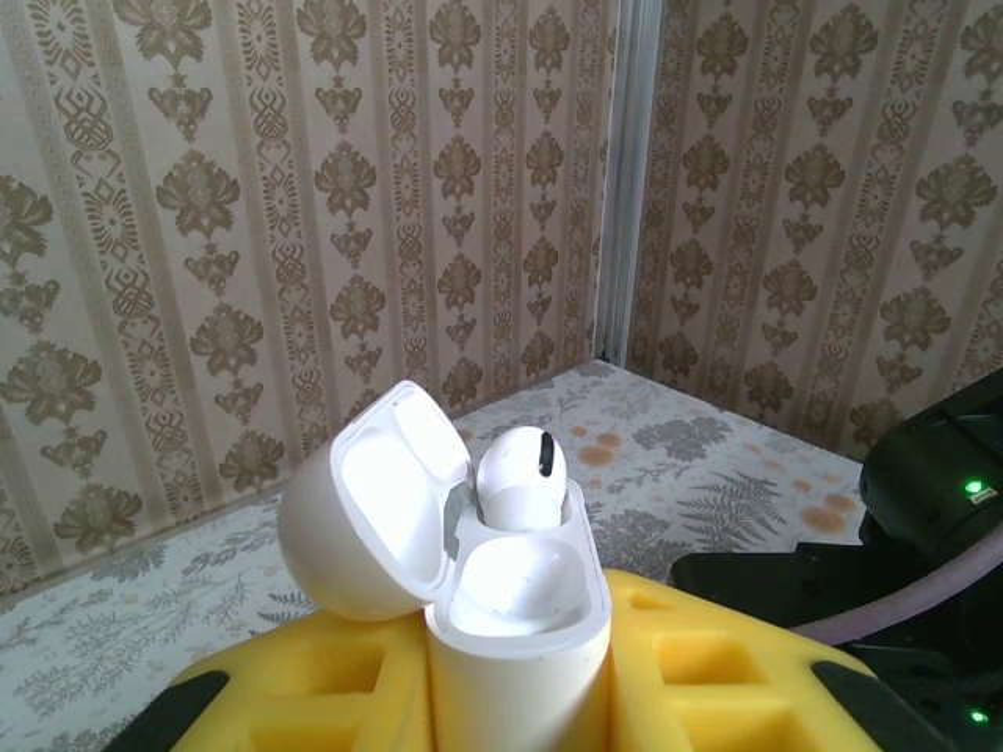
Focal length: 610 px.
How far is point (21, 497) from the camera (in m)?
0.51
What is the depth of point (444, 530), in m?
0.08
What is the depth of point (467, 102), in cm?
67.8
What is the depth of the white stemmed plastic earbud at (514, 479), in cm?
9.6
